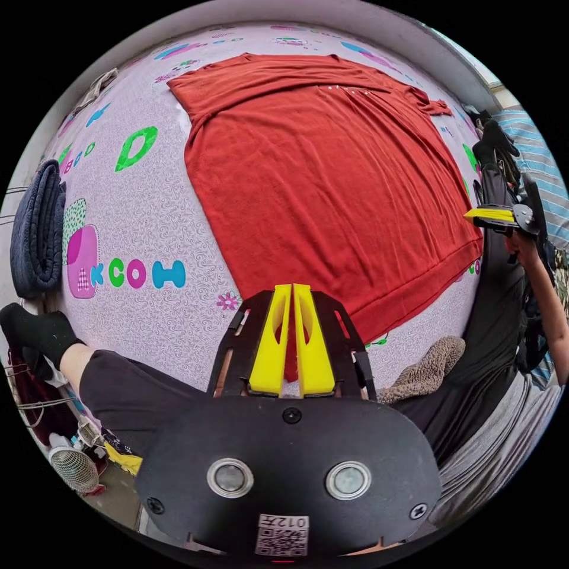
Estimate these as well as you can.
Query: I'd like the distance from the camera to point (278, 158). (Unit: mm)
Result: approx. 170 millimetres
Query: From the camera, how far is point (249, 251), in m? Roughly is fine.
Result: approx. 0.18 metres
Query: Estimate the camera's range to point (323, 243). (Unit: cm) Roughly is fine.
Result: approx. 19 centimetres
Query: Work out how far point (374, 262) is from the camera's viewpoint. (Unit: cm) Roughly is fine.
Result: approx. 20 centimetres
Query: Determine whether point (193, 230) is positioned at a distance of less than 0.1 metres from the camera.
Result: no
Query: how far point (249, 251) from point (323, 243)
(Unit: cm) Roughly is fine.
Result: approx. 9 centimetres
